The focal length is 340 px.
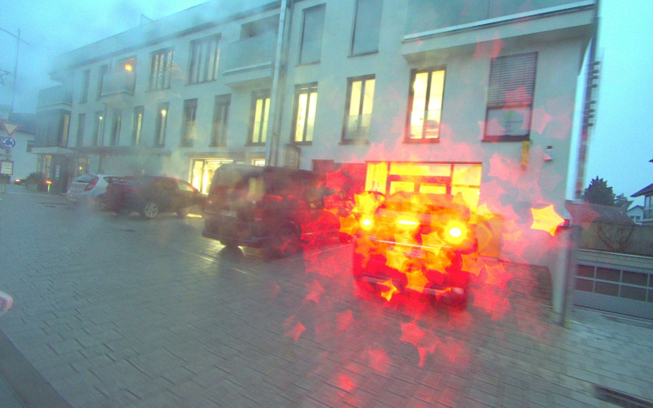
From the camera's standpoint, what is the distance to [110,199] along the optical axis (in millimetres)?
11461

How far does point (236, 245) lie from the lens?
23.5 feet

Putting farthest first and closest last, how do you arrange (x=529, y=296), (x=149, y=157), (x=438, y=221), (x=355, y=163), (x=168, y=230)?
(x=149, y=157) > (x=355, y=163) > (x=168, y=230) > (x=529, y=296) > (x=438, y=221)

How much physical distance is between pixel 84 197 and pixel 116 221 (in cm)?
327

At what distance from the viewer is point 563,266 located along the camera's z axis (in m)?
5.61

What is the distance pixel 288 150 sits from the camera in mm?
13025

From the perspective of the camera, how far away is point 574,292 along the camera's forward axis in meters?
4.89

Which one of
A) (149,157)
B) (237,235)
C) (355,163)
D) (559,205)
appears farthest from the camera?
(149,157)

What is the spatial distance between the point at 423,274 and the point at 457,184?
6931mm

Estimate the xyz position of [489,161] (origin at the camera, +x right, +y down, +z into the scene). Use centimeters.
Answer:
(480, -147, 997)

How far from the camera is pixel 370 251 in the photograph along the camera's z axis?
5279 mm

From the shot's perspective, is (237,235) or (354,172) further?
(354,172)

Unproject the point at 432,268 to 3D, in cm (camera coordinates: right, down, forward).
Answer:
(149, 76, 479)

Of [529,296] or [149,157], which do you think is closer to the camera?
[529,296]

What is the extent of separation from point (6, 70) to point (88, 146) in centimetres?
654

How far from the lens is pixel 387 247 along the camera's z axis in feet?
16.1

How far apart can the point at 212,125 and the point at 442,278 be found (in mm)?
14931

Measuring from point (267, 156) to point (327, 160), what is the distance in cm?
265

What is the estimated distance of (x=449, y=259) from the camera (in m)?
4.67

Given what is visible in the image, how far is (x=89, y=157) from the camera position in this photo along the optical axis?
2327cm

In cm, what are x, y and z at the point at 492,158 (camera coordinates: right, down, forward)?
(487, -156, 991)

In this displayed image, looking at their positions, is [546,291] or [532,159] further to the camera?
[532,159]

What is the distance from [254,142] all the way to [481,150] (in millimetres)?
9445
